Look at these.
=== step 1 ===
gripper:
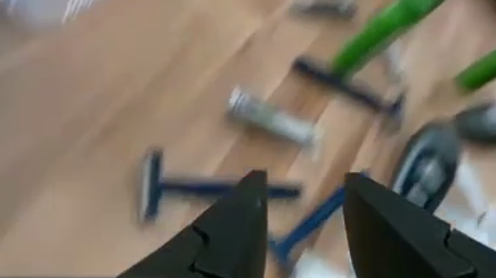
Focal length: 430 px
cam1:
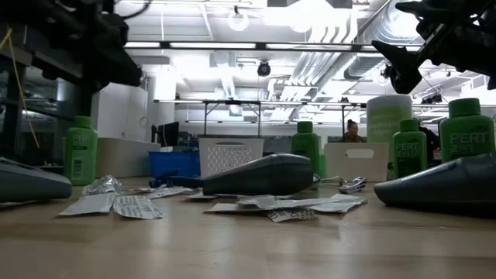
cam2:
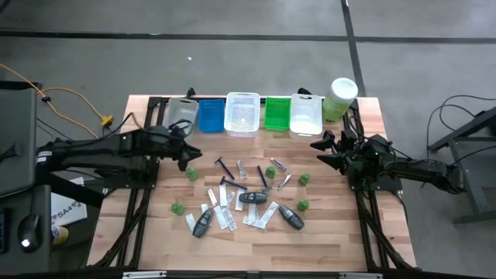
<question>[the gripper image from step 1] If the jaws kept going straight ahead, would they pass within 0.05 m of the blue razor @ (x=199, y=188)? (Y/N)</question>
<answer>N.</answer>
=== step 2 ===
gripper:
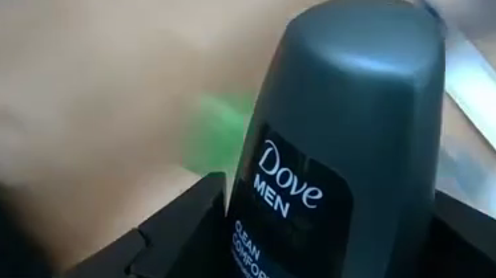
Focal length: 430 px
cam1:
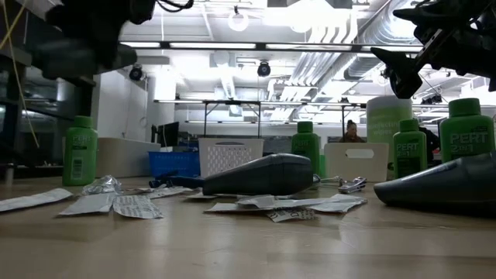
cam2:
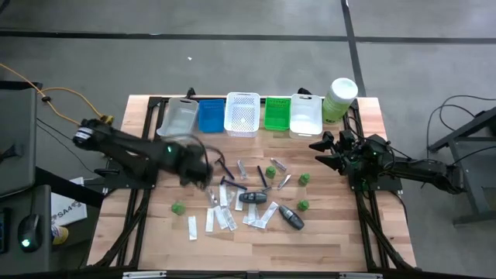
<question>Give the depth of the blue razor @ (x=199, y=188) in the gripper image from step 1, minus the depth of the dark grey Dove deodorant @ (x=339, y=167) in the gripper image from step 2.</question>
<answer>0.206 m.</answer>
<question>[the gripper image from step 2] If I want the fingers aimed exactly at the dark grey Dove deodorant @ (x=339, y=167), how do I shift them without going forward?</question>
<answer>Right: 0.001 m, then up: 0.025 m.</answer>
